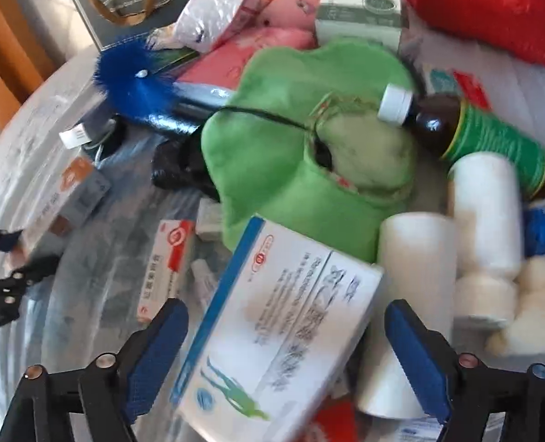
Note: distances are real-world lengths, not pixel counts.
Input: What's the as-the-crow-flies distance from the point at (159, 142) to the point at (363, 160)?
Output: About 177 millimeters, straight-line.
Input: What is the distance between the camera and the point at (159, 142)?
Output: The point at (159, 142) sits about 229 millimeters away.
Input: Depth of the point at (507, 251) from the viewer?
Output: It's 100 millimeters away.
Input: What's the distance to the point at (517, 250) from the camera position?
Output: It's about 98 millimeters away.
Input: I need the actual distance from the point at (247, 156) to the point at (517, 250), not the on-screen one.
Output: Somewhere around 146 millimeters.
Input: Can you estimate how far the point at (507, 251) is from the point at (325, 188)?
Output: 96 millimeters or so.
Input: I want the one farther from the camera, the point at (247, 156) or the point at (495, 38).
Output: The farther one is the point at (495, 38).
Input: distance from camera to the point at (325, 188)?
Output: Somewhere near 131 millimeters.
